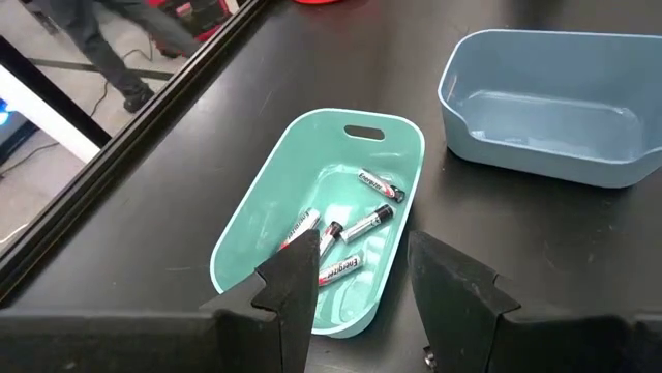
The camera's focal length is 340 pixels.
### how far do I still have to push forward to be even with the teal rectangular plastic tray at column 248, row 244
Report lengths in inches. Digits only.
4.1

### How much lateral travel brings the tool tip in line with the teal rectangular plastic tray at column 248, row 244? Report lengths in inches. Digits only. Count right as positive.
-2.7

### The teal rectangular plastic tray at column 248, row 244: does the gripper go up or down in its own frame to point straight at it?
down

